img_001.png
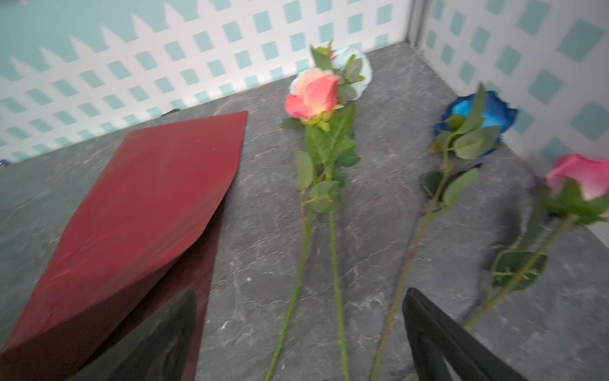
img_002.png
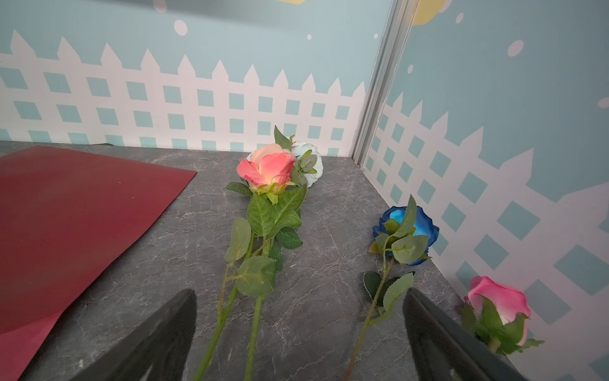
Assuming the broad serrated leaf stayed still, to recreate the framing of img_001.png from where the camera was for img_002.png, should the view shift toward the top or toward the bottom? toward the bottom
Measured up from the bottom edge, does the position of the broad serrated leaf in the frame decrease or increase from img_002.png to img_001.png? increase
